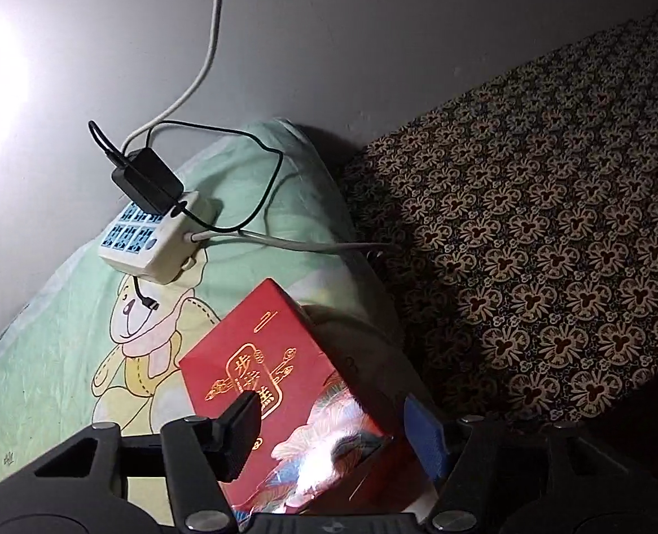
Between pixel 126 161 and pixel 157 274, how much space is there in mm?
114

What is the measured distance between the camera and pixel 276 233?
13.14 inches

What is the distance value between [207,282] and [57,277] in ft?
1.197

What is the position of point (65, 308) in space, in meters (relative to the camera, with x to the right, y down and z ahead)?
(-0.348, 0.049, 0.477)

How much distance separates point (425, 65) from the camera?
1.714 feet

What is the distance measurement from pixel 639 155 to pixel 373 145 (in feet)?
1.152

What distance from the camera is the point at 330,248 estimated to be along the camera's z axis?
0.304m

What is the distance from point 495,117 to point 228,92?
33.9 cm

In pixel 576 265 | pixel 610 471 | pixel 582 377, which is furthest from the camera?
pixel 576 265

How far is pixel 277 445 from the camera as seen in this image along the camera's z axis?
173 mm

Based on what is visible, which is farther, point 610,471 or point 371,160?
point 371,160

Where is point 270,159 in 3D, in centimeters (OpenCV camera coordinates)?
(-5.9, -10.9, 41.4)

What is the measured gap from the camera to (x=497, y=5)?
47.8cm

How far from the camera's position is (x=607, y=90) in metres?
0.432

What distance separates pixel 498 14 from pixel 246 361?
57.0 cm

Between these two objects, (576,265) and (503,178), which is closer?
(576,265)

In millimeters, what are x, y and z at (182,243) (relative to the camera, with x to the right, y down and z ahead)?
(-135, -23, 373)

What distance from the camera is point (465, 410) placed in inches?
11.87

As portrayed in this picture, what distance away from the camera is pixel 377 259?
0.440 meters

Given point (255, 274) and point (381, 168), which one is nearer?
point (255, 274)

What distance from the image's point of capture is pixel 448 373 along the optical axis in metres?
0.328

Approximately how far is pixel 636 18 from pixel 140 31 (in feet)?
2.594

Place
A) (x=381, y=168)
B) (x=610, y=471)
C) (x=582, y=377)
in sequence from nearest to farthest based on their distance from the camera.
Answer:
(x=610, y=471)
(x=582, y=377)
(x=381, y=168)
